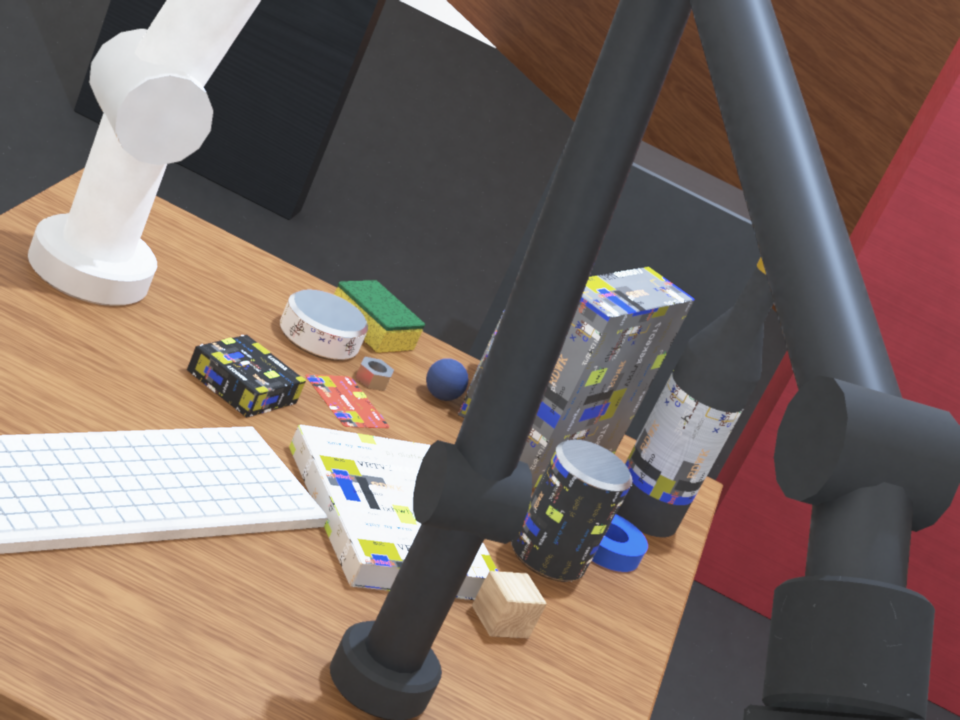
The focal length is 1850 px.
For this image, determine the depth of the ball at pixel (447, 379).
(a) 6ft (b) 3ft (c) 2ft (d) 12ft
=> a
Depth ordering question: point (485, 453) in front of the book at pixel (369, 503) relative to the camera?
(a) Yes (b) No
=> a
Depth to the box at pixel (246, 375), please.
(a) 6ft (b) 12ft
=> a
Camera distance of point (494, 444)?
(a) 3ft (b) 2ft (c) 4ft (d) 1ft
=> c
